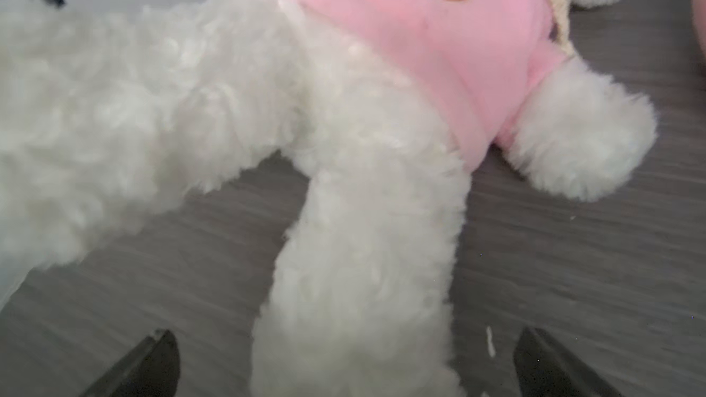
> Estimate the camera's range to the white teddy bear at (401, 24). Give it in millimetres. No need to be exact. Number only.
122
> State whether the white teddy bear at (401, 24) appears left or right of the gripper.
right
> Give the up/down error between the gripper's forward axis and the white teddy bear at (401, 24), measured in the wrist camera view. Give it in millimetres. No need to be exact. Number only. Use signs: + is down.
-68
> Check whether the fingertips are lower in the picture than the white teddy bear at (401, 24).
yes
